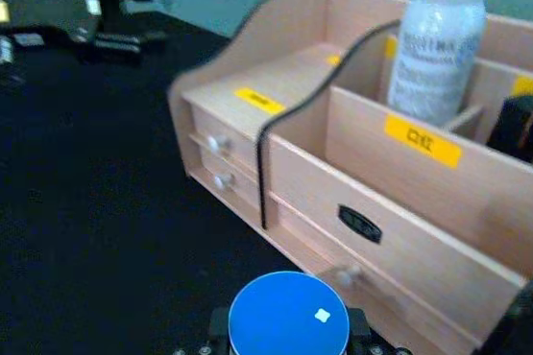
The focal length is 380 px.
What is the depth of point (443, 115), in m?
0.229
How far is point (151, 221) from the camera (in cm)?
31.9
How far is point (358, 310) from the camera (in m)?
0.153
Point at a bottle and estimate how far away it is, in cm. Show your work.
Pixel: (444, 21)
Edge pixels: (400, 30), (476, 53)
Size in the image = √((476 − 400)² + (53 − 30)²) = 79 px
Actual size ≈ 4.3 cm
Depth = focal length × actual size ÷ size in the image = 380 × 4.3 ÷ 79 = 20.7 cm
